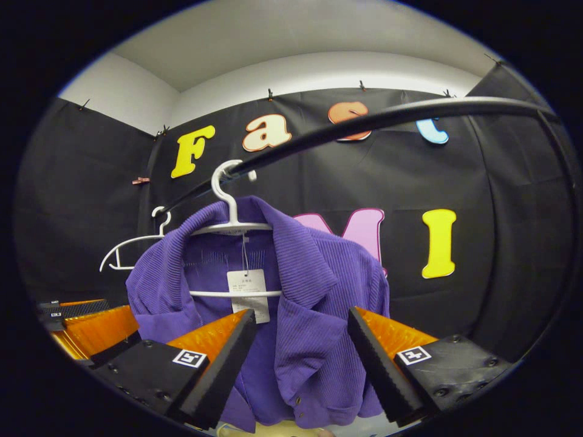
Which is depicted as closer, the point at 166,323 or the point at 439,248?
the point at 166,323

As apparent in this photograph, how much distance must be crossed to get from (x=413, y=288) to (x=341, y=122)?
0.663 metres

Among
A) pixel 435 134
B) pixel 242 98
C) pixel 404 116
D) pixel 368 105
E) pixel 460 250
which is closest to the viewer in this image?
pixel 404 116

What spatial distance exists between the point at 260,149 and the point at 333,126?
0.697 meters

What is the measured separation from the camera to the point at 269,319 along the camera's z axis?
0.223 metres

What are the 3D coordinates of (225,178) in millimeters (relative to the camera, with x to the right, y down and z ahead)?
(-86, -59, 235)

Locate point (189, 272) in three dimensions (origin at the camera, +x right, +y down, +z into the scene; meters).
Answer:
(-0.134, 0.078, 0.219)

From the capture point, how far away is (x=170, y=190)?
0.835 metres

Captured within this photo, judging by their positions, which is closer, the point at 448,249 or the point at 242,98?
the point at 448,249

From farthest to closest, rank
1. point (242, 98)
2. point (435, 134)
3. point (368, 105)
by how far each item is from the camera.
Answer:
point (242, 98), point (368, 105), point (435, 134)

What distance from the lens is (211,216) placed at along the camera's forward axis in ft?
0.716

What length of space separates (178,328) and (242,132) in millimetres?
892

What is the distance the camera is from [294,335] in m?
0.173

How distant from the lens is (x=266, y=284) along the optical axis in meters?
0.235

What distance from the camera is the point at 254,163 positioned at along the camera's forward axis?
0.664 ft

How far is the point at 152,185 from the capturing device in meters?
0.878

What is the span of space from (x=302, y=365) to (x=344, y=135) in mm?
273

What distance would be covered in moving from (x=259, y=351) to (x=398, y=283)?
1.782 ft

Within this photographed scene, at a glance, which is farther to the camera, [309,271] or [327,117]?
[327,117]

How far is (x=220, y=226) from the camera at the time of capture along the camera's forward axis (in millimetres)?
222

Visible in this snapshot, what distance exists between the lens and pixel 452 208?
54.9 cm

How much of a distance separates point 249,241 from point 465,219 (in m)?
0.776

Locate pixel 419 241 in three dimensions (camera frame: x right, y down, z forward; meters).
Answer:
(0.442, 0.090, 0.564)
